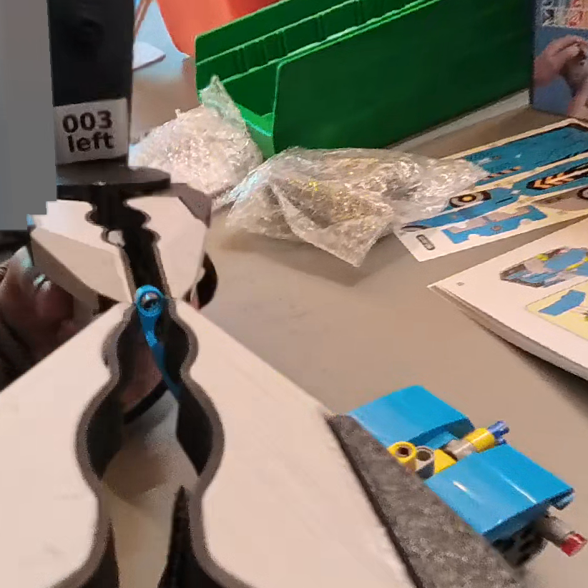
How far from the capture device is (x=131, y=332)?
120 mm

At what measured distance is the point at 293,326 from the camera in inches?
14.60

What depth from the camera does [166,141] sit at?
1.785ft

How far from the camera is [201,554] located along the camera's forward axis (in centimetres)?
6.8

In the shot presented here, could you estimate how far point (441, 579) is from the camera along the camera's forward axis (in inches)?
2.83

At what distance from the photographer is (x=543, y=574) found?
227mm

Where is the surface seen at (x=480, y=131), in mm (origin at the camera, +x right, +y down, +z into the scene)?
(142, -128, 546)

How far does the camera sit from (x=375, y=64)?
0.509 metres

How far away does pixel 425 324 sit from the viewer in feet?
1.163

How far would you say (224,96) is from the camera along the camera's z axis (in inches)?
21.43
